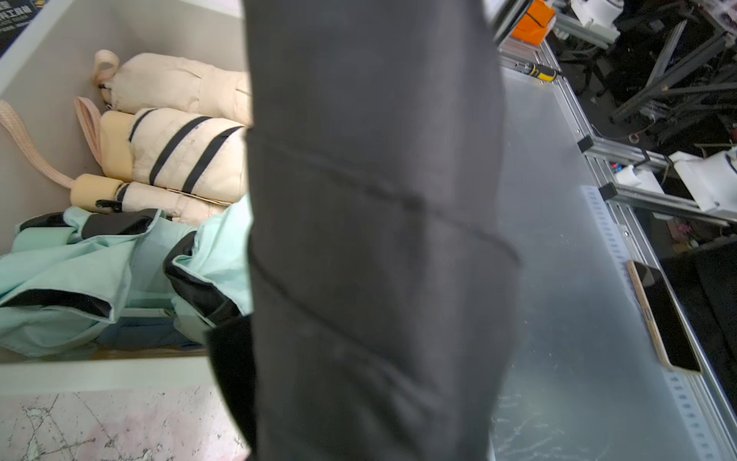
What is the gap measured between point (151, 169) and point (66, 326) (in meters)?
0.115

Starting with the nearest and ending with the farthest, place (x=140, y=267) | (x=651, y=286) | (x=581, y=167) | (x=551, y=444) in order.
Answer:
1. (x=551, y=444)
2. (x=140, y=267)
3. (x=651, y=286)
4. (x=581, y=167)

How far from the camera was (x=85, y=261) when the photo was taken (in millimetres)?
128

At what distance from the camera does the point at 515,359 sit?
33.6cm

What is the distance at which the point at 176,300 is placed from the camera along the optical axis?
168 millimetres

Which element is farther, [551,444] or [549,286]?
[549,286]

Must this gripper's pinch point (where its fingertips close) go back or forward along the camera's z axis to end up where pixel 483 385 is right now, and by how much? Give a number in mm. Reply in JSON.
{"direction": "back", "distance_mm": 37}

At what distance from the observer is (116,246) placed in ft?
0.500

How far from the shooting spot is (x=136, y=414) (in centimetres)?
21.9

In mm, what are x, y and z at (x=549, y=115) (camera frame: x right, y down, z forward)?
(438, -238, 606)

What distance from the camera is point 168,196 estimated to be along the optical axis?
209mm

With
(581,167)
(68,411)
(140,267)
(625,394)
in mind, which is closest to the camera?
(140,267)

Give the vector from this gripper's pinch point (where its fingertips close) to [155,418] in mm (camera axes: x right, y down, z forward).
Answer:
(-178, 105, 126)

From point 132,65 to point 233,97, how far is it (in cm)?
8.0

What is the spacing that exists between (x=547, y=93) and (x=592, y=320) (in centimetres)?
52.0

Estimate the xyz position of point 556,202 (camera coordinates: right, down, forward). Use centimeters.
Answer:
(36.6, -3.9, 48.9)

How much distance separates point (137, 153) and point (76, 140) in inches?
1.79

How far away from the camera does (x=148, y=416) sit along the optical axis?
0.723ft

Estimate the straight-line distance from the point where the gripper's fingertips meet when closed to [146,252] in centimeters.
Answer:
15.7

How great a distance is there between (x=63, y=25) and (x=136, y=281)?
190 millimetres

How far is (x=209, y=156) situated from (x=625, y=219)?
74.7 centimetres

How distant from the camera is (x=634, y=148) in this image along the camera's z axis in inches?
24.67

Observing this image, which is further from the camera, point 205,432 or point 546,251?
point 546,251

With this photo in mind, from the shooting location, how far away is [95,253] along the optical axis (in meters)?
0.138

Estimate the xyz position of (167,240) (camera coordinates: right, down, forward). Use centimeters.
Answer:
(-13.0, 1.0, 17.2)

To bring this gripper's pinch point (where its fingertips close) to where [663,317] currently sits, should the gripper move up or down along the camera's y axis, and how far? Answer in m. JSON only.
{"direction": "down", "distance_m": 0.100}

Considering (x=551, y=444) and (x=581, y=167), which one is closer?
(x=551, y=444)
